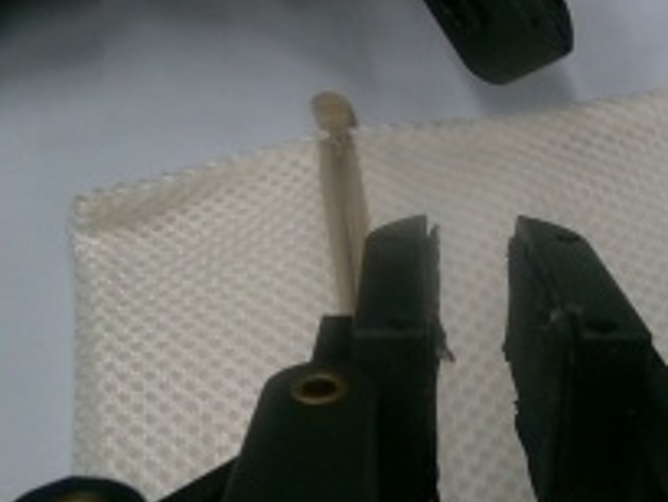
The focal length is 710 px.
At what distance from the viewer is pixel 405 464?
0.258ft

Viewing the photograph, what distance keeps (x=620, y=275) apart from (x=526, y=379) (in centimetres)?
10.2

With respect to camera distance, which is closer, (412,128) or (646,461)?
(646,461)

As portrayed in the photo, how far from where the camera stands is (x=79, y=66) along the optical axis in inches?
9.35

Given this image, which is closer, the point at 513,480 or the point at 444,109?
the point at 513,480

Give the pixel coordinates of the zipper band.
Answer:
[340,184]

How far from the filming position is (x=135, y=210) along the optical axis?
0.195 metres

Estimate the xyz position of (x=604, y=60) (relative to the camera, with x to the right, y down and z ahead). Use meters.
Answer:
(0.086, -0.061, 0.218)

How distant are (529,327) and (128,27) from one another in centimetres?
20.0

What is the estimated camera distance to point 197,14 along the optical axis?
0.244 metres

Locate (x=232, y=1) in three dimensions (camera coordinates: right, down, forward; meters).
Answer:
(-0.034, -0.085, 0.246)

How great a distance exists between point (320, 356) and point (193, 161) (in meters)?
0.141

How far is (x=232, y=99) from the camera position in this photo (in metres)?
0.225

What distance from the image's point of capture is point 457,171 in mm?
196

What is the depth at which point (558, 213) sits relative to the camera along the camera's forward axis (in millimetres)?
188

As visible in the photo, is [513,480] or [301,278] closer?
[513,480]

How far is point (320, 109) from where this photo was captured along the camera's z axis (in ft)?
0.714
